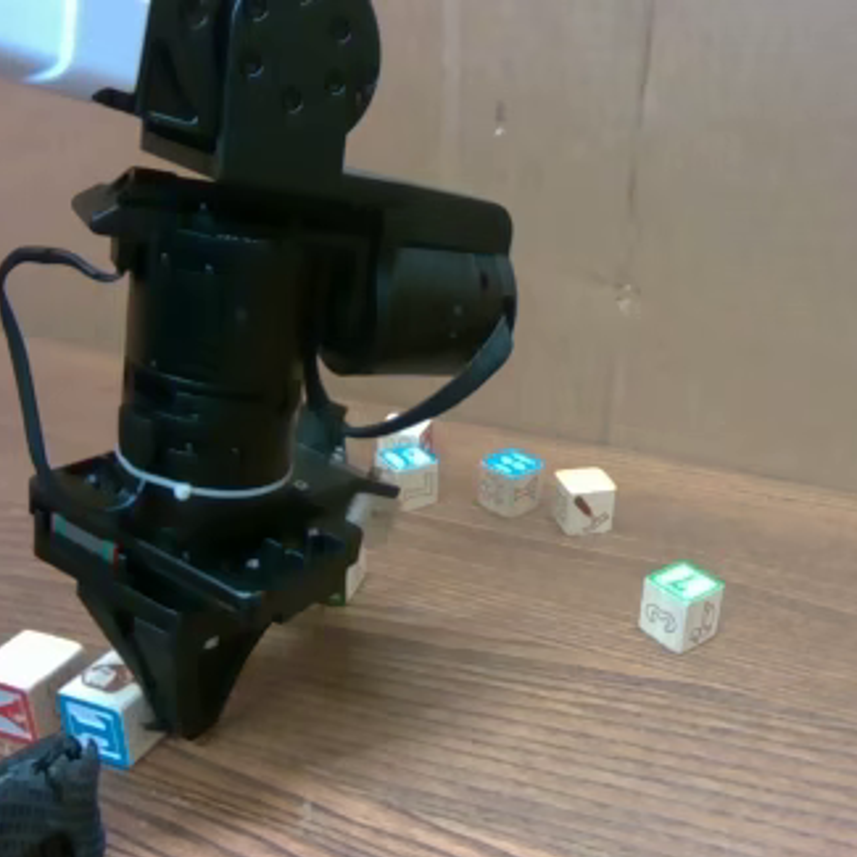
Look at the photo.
For the small cube near (681, 591) to come late in a sideways sweep across the picture, which side should the sweep start on, left or right?
Answer: left
To push the small cube near (681, 591) toward the wooden cube near (19, 673), should I put my hand on the right or left side of the small cube near (681, 591), as seen from the camera?
Answer: right
Suppose scene points in front of the lens get negative z values. Which object's z is the maximum of the two, the teal-faced cube near (512, 470) or the wooden cube near (19, 673)?
Answer: the wooden cube
Does nudging the wooden cube near (19, 673) on its right side, as the camera sees it, move it farther or closer, relative to the teal-faced cube near (512, 470)?
Answer: farther
